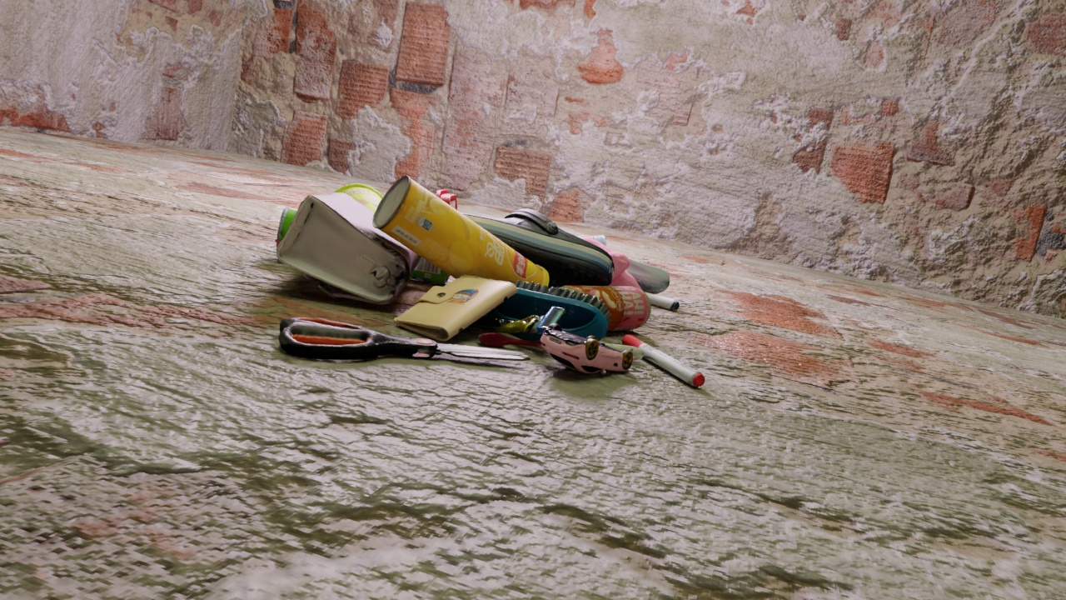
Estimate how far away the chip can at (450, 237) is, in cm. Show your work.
Opposite edges: (394, 182), (547, 284)
Real size across the line of sight ≈ 21.6 cm
Apparent size = √((547 − 394)² + (284 − 182)²) = 184 px
Focal length ≈ 760 px
Depth = focal length × real size / apparent size = 760 × 21.6 / 184 = 89.2 cm
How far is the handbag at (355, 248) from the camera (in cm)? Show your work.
Opposite edges: (294, 216), (405, 285)
Real size across the line of sight ≈ 15.8 cm
Apparent size = √((405 − 294)² + (285 − 216)²) = 131 px
Depth = focal length × real size / apparent size = 760 × 15.8 / 131 = 91.7 cm
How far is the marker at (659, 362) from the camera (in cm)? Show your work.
Opposite edges: (622, 338), (703, 383)
Real size across the line of sight ≈ 10.0 cm
Apparent size = √((703 − 622)² + (383 − 338)²) = 93 px
Depth = focal length × real size / apparent size = 760 × 10.0 / 93 = 81.7 cm
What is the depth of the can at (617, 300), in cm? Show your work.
Opposite edges: (562, 287), (638, 287)
Real size across the line of sight ≈ 9.4 cm
Apparent size = 638 − 562 = 76 px
Depth = focal length × real size / apparent size = 760 × 9.4 / 76 = 94.0 cm
